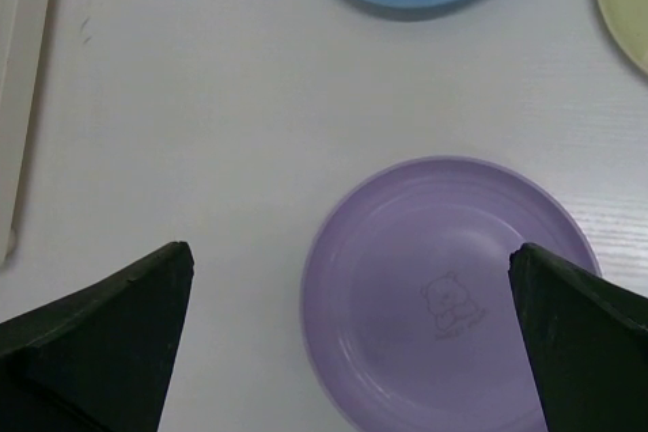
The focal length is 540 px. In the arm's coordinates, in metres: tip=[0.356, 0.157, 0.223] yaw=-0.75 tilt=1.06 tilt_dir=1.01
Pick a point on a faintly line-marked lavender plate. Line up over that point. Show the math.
Faintly line-marked lavender plate: at (410, 322)
Going straight down, the gripper lands at: (460, 263)
Error right in the picture ≈ -0.035 m
Error up in the picture ≈ -0.040 m
Picture right, in the arm's axes = (cos(yaw), sin(yaw)) = (cos(-0.75), sin(-0.75)) = (0.732, -0.682)
Picture up, in the arm's axes = (-sin(yaw), cos(yaw)) = (0.682, 0.732)
Move = error right × picture right + error up × picture up = -0.035 × (0.732, -0.682) + (-0.040) × (0.682, 0.732) = (-0.053, -0.005) m
Goal = tip + move = (0.356, 0.157) + (-0.053, -0.005) = (0.303, 0.152) m
Distance to move = √((-0.053)² + (-0.005)²) = 0.053 m
Lined up to begin with (within 0.02 m)? 0.053 ≥ 0.02, so no
